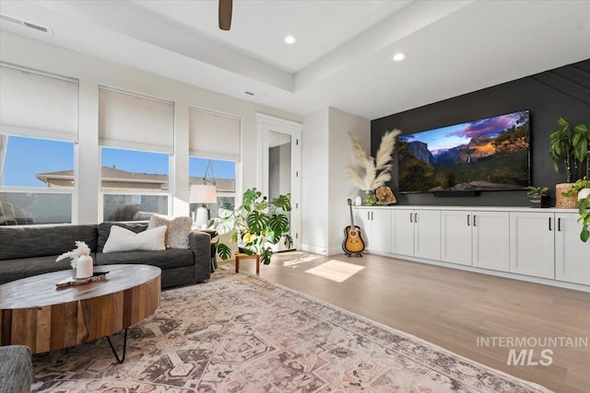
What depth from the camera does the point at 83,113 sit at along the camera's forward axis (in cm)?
320

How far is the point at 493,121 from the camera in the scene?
12.9 ft

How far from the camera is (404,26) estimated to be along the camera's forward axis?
2.79 m

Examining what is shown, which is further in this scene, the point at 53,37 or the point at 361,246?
the point at 361,246

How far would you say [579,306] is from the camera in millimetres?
2498

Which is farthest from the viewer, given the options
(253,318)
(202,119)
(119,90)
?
(202,119)

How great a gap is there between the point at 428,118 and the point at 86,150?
5.24 meters

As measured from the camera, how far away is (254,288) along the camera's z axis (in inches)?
117

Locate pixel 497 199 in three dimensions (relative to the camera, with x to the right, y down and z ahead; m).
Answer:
(3.02, 0.04, 3.96)

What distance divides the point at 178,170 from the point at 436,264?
4191mm

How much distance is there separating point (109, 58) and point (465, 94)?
5155 millimetres

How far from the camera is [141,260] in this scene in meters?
2.73

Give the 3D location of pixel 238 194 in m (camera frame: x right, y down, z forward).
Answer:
(-0.97, -0.03, 4.56)

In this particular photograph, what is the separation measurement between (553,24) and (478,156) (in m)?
1.87

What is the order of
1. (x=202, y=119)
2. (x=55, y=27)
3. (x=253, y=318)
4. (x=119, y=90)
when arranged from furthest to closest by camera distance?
(x=202, y=119), (x=119, y=90), (x=55, y=27), (x=253, y=318)

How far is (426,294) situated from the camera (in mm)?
2807

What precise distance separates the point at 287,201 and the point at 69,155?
283cm

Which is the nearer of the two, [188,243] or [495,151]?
[188,243]

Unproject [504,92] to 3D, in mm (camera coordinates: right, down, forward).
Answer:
(3078, -1529, 3896)

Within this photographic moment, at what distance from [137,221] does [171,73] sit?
6.83 ft

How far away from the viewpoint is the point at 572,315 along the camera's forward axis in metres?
2.31

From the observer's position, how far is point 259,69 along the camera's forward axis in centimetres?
385

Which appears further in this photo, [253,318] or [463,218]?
[463,218]
